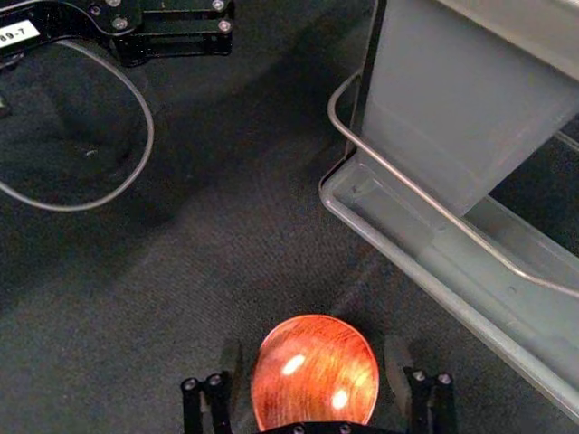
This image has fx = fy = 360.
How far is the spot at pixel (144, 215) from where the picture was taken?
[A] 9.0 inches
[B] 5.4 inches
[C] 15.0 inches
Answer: [A]
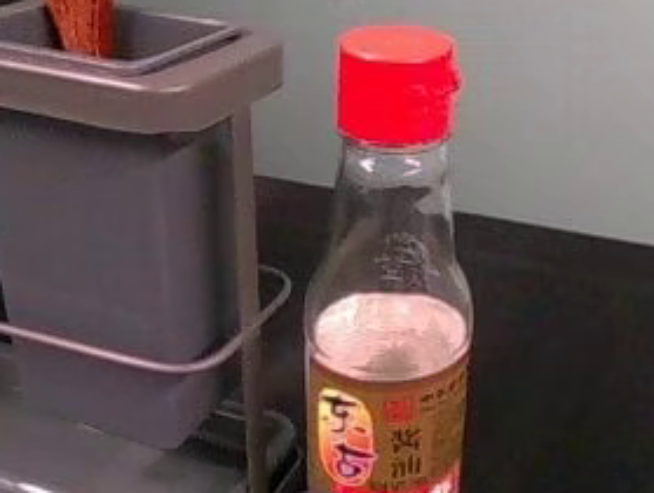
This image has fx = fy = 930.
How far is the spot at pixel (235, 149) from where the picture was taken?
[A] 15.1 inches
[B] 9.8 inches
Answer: [B]
